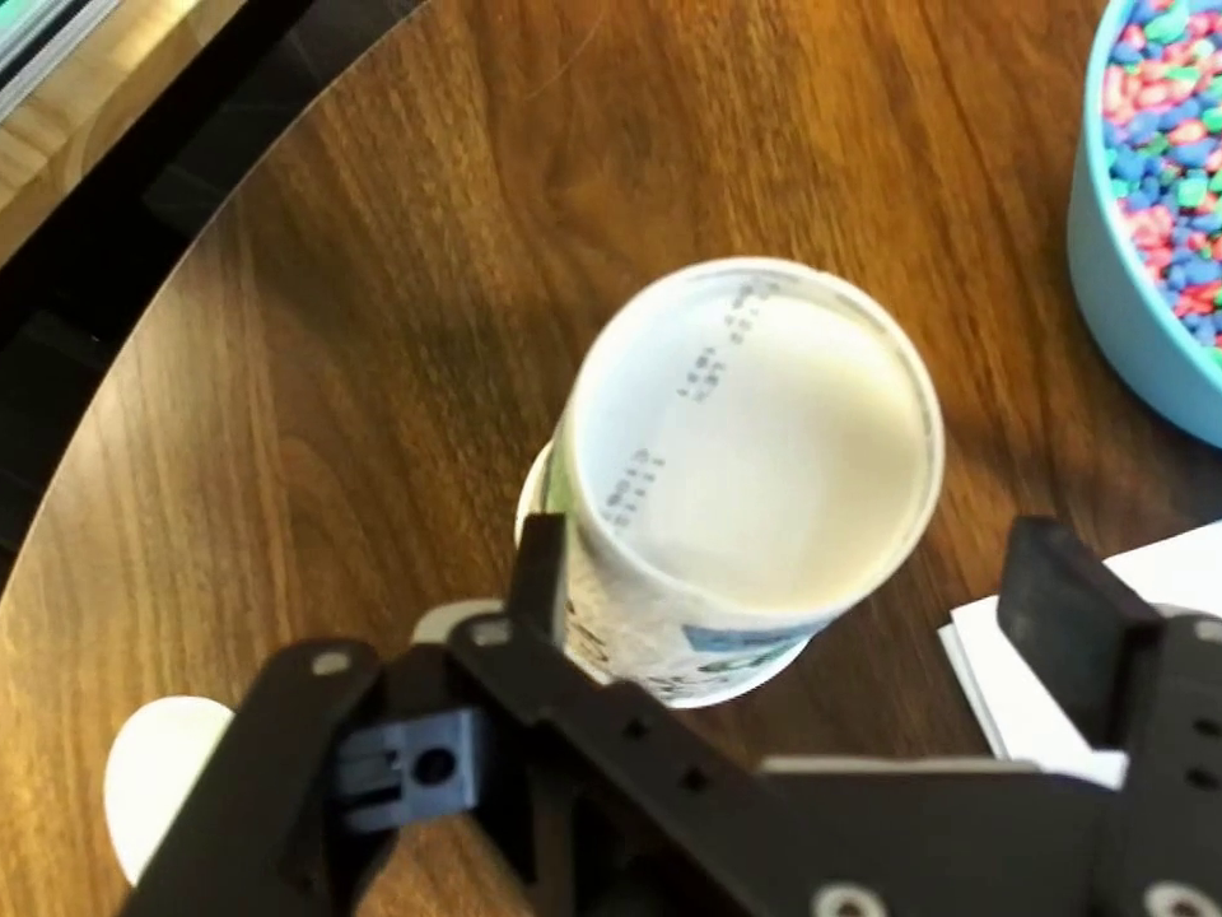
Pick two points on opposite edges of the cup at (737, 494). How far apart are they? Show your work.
Real size ~ 5.8 cm
Edges: (600, 335), (839, 612)
Size in the image = sqrt((839 - 600)**2 + (612 - 335)**2) = 366 px
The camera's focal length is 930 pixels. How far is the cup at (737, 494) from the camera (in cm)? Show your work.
Depth = focal length * real size / size in the image = 930 * 5.8 / 366 = 14.7 cm
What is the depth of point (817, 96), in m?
0.294
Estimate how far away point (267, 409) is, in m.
0.261
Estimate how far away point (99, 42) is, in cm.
52.6
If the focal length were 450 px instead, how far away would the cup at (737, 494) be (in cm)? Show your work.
Depth = focal length * real size / size in the image = 450 * 5.8 / 366 = 7.1 cm
